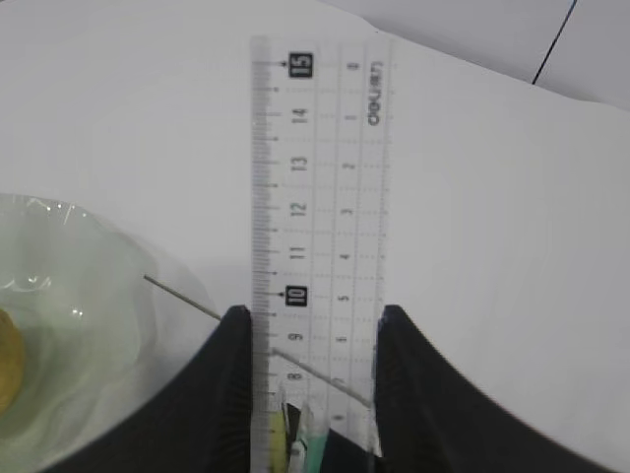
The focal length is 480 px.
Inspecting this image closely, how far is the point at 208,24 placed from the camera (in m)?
0.711

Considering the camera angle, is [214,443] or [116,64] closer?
[214,443]

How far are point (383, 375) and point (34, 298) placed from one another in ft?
1.121

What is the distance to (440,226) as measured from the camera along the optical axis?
0.475 meters

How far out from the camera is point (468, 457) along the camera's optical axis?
6.1cm

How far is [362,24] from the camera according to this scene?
0.779 meters

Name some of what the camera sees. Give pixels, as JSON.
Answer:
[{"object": "clear ruler", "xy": [315, 197]}]

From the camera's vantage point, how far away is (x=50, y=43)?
24.31 inches

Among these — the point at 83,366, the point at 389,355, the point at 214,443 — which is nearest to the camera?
the point at 214,443

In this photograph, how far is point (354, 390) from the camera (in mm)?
124

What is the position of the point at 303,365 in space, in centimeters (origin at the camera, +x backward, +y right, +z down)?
(-12.3, -0.3, 3.7)

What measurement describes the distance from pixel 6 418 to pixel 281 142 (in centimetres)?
29.9

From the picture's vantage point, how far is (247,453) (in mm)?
102

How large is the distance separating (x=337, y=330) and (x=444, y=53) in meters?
0.709

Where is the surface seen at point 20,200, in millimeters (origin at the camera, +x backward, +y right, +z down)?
(-370, -226, -13)

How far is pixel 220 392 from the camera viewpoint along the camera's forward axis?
80 mm

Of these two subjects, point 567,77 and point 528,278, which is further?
point 567,77

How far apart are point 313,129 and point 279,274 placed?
3.6 centimetres
